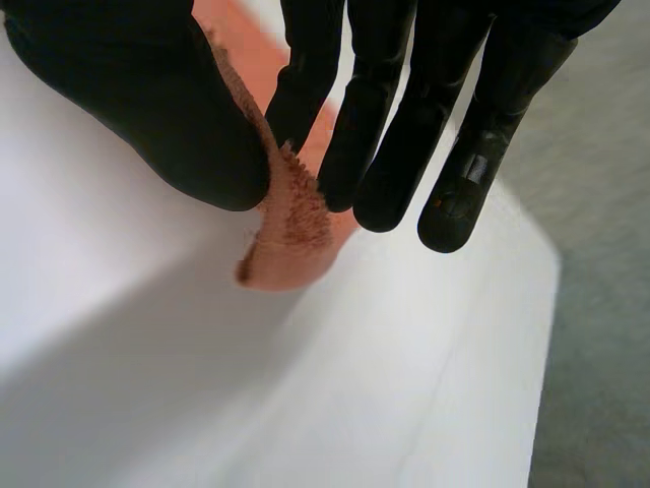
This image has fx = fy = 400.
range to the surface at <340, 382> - 13.6in
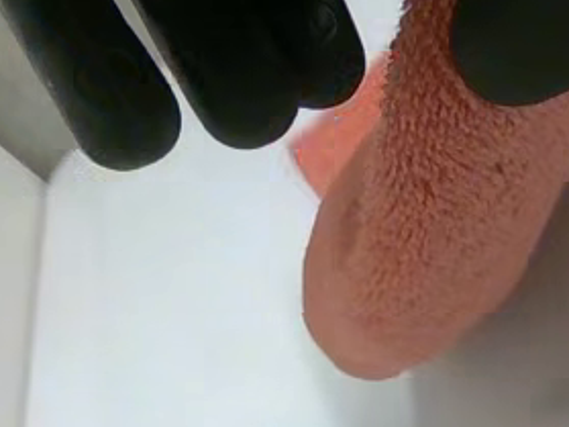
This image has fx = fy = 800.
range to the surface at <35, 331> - 22.1in
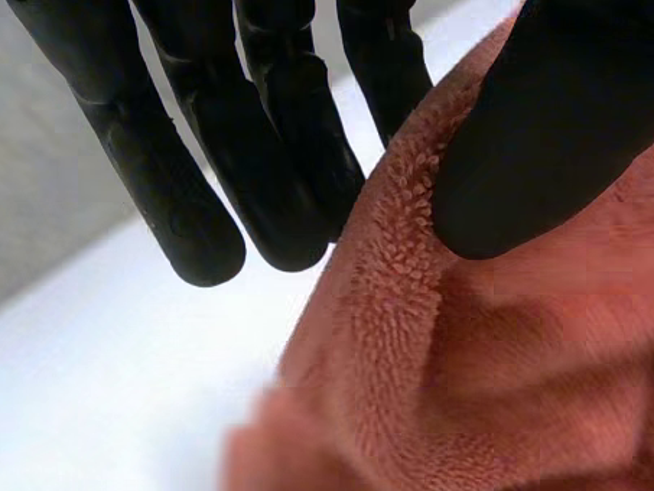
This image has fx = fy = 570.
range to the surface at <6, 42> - 23.2in
